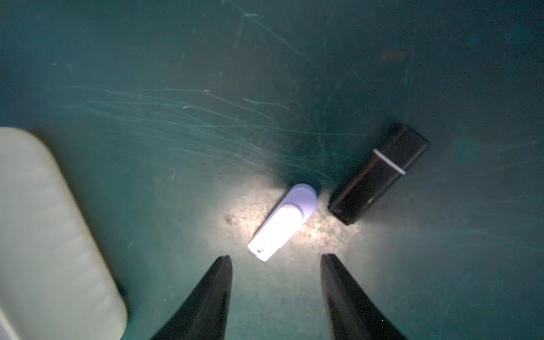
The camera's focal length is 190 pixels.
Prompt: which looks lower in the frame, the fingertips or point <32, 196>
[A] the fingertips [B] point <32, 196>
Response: [A] the fingertips

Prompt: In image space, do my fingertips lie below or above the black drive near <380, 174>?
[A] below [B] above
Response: [A] below

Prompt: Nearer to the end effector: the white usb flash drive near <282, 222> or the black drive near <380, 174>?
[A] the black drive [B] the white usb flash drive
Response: [B] the white usb flash drive

